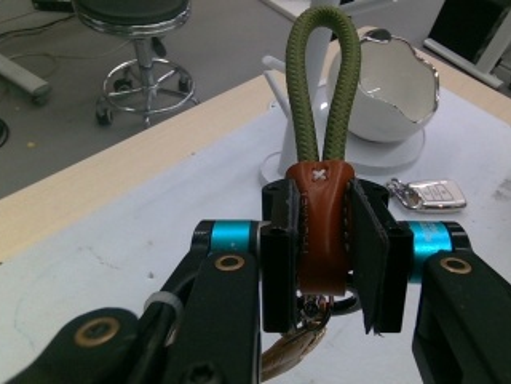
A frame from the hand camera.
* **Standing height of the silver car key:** 0.6 in
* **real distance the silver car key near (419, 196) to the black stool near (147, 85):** 44.8 in
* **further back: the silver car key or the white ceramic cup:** the white ceramic cup
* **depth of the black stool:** 48.7 in
